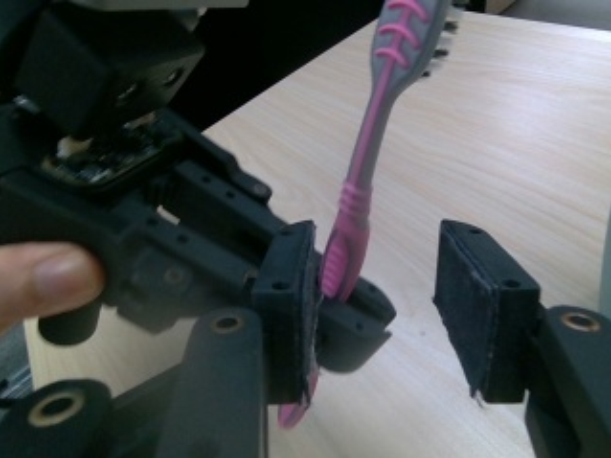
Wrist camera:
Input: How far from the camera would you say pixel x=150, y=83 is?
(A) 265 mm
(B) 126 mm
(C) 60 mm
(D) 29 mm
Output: B
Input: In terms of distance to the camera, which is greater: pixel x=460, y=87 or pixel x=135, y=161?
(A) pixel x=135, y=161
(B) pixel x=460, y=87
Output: B
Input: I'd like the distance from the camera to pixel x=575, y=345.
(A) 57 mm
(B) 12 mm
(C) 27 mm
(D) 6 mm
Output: A
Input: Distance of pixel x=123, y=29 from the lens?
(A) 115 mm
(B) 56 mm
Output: A
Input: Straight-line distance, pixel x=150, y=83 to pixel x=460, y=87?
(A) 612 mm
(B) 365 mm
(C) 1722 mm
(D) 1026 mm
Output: B
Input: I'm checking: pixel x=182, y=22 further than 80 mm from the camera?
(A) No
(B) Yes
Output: B
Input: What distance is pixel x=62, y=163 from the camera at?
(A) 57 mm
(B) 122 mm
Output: B
